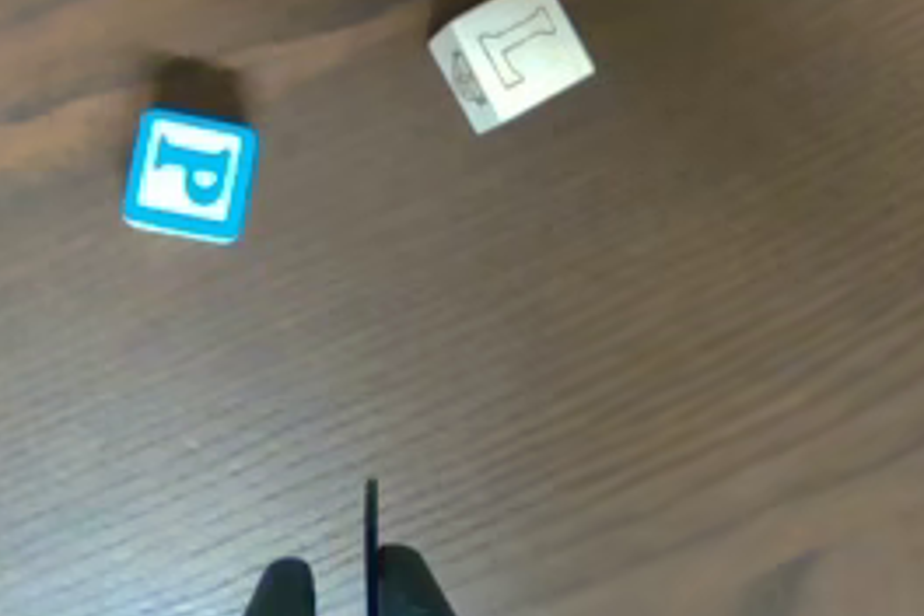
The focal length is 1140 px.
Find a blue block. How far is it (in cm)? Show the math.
Location: (183, 176)
Opposite edges: (131, 165), (251, 189)
Size in the image = √((251 - 131)² + (189 - 165)²) = 122 px
Real size ≈ 3.1 cm
Depth = focal length · real size / size in the image = 1140 · 3.1 / 122 = 29.0 cm
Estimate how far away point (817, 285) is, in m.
0.346
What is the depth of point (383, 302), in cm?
33.0
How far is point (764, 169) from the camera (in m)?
0.346
